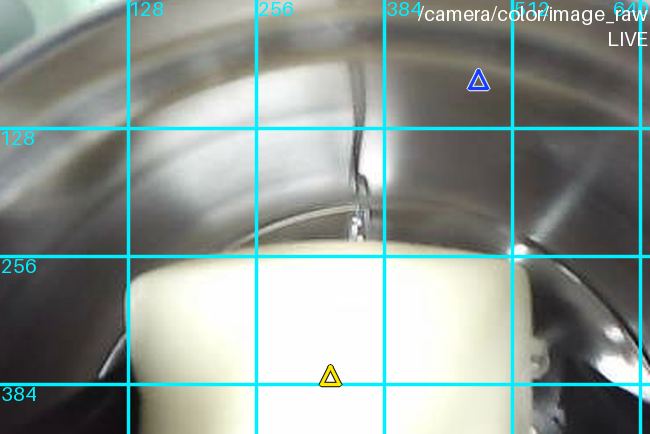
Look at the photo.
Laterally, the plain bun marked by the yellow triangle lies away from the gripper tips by 0.4 cm to the left.
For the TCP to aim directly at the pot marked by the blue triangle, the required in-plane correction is 1.6 cm to the right and 4.9 cm up.
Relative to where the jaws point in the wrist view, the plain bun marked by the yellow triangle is 1.8 cm up.
